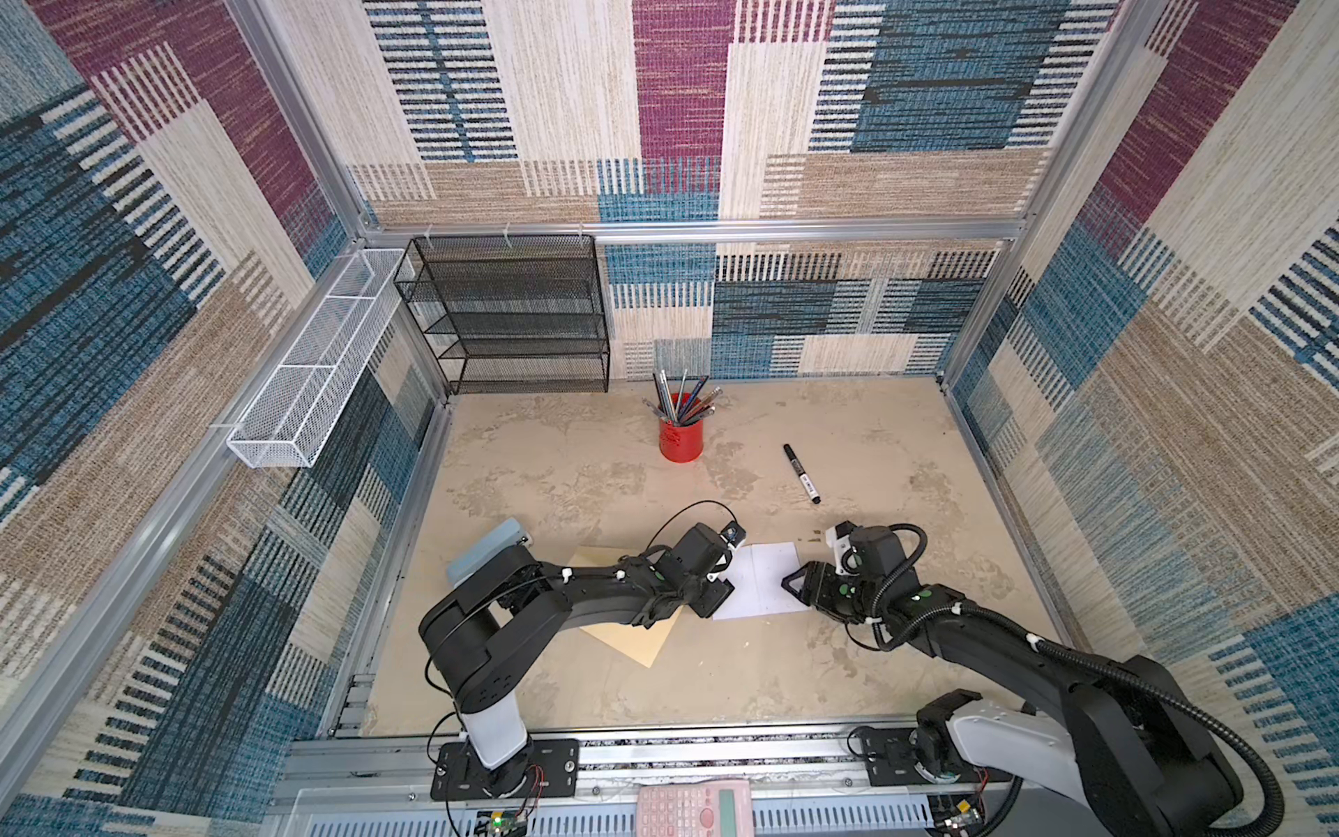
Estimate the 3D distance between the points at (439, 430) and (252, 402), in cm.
52.4
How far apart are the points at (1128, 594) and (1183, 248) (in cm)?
48.7
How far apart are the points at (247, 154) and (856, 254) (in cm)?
97.7
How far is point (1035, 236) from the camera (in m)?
0.956
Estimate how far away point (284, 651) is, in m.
0.769
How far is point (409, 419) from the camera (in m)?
1.138
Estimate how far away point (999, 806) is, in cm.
71.7
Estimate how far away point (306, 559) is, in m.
0.809
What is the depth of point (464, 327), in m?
1.126
